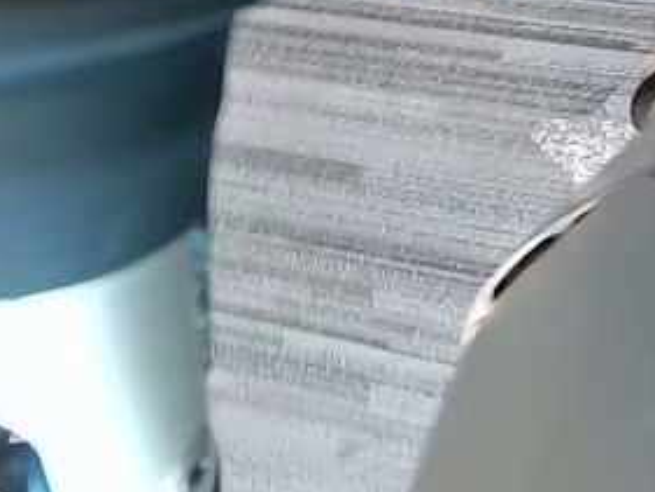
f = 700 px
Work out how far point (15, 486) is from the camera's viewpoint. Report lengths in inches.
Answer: 4 inches
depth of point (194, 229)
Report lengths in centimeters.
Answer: 10 centimeters
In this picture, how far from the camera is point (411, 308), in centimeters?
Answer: 65 centimeters
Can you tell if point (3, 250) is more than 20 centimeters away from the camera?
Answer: no
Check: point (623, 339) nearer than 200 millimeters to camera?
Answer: yes
